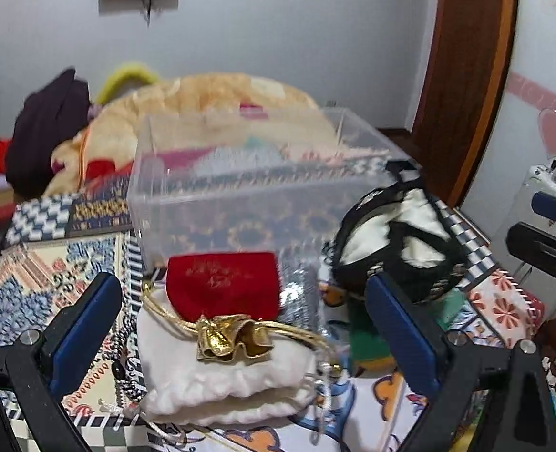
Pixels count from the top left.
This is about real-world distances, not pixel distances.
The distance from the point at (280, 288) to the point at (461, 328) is 17.1 centimeters.
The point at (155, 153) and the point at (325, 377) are 29.4 centimeters apart.
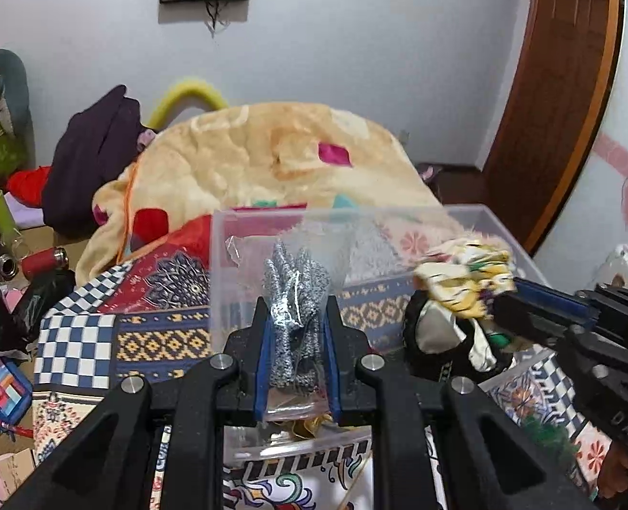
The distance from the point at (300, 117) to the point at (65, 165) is 60.7 centimeters.
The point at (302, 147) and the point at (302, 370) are 62.1 centimeters apart.
